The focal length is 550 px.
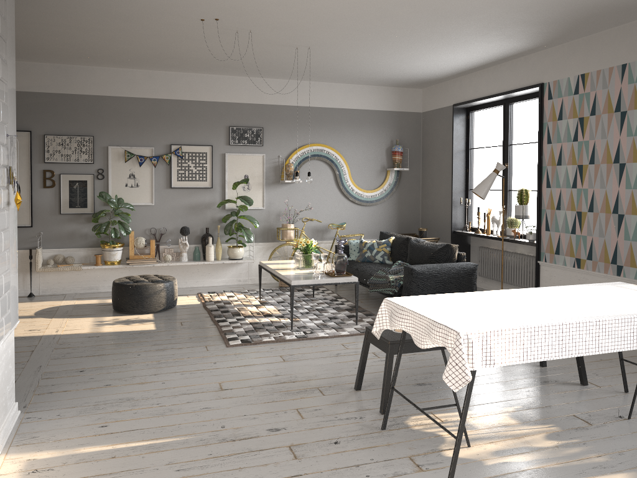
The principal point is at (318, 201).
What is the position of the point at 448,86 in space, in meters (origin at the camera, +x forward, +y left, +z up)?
(8.13, -1.92, 1.69)

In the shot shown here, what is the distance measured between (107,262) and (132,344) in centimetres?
245

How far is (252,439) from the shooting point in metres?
3.17

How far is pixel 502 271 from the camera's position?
571 centimetres

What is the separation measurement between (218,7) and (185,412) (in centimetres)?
330

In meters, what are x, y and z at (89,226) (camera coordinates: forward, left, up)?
(7.32, 3.05, -0.34)

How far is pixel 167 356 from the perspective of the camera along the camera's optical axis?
183 inches

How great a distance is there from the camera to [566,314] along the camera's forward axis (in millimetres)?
2921

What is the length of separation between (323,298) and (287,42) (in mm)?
3130

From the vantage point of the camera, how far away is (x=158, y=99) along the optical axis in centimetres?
756

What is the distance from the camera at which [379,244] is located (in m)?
7.39

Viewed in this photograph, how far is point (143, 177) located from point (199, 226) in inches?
40.4

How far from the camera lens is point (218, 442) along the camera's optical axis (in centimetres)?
313

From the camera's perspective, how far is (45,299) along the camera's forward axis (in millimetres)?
6907

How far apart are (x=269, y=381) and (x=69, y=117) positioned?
490cm

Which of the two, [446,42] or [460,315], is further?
[446,42]

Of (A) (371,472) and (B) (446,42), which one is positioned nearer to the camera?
(A) (371,472)

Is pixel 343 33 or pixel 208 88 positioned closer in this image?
pixel 343 33

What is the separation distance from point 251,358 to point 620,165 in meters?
3.89

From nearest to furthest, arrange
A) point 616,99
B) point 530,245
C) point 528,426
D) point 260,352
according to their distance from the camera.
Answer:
1. point 528,426
2. point 260,352
3. point 616,99
4. point 530,245

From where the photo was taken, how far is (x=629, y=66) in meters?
5.18

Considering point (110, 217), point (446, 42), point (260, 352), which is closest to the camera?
point (260, 352)

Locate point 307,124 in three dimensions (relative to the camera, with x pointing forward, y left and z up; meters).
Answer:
(8.26, 0.16, 1.16)
